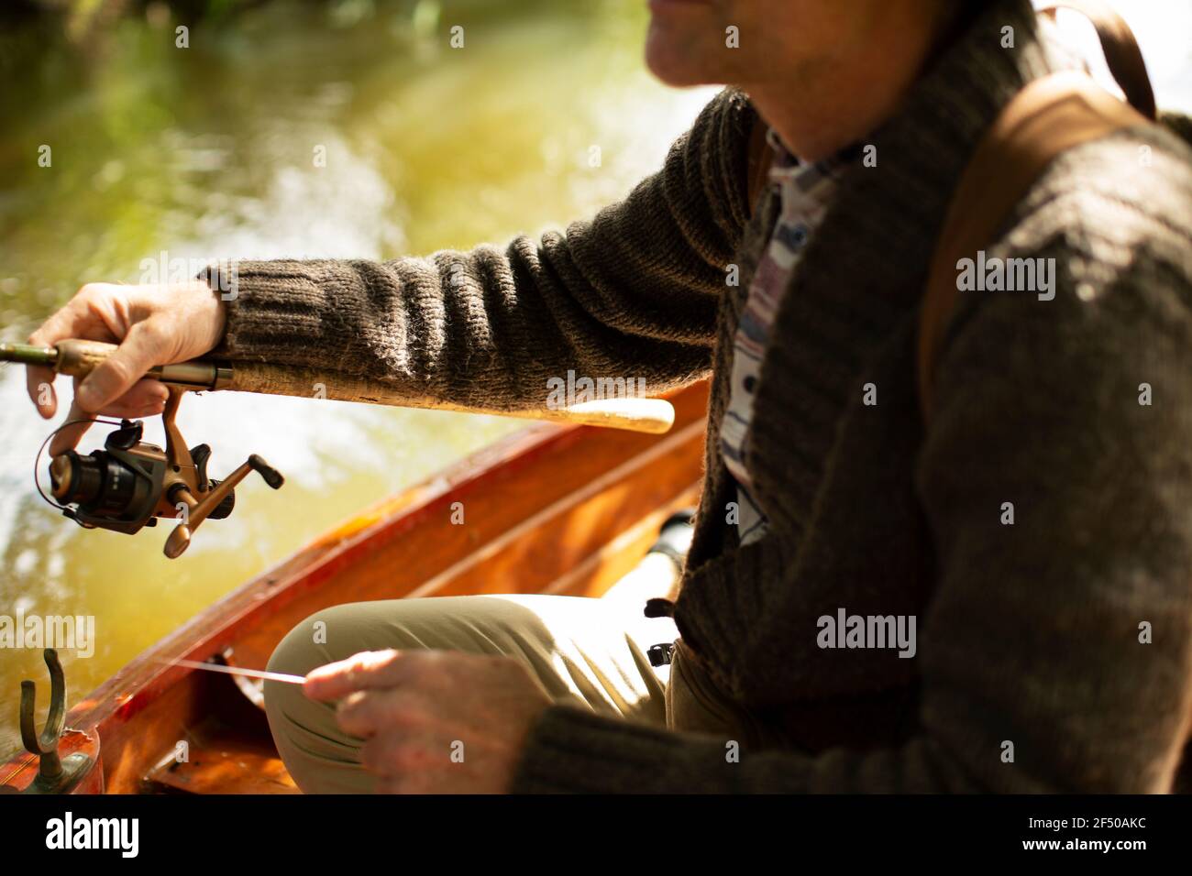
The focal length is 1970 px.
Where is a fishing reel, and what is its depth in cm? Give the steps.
Pixel: (147, 482)
Edges: (39, 484), (282, 482)
Size in pixels = √((282 - 39)² + (484 - 482)²) = 243 px
Real size ≈ 16.0 cm
Depth = focal length · real size / size in pixels = 1970 · 16.0 / 243 = 129.7 cm
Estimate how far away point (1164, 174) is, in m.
0.999
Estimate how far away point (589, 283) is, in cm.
139.1
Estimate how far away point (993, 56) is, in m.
1.054
